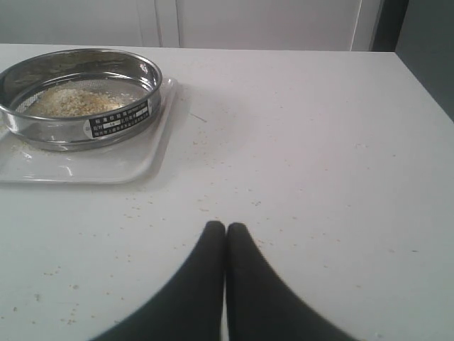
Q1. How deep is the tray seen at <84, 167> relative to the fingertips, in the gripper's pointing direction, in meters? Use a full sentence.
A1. The fingertips would draw even with the tray seen at <84, 167> after a forward move of 0.275 m.

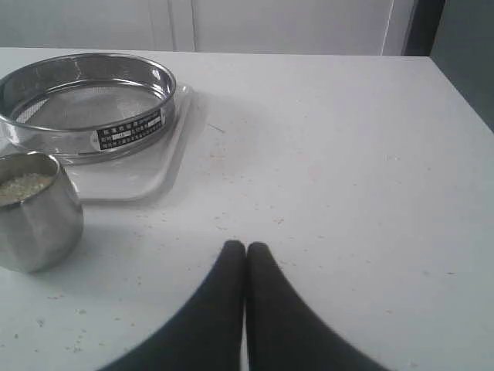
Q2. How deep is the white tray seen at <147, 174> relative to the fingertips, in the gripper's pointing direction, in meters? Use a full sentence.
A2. The fingertips would draw even with the white tray seen at <147, 174> after a forward move of 0.286 m.

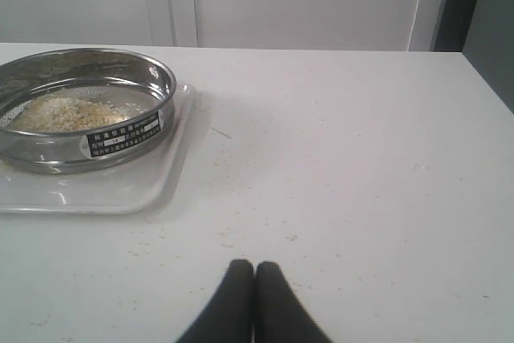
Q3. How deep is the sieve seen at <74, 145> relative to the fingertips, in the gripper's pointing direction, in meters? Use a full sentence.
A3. The fingertips would draw even with the sieve seen at <74, 145> after a forward move of 0.282 m.

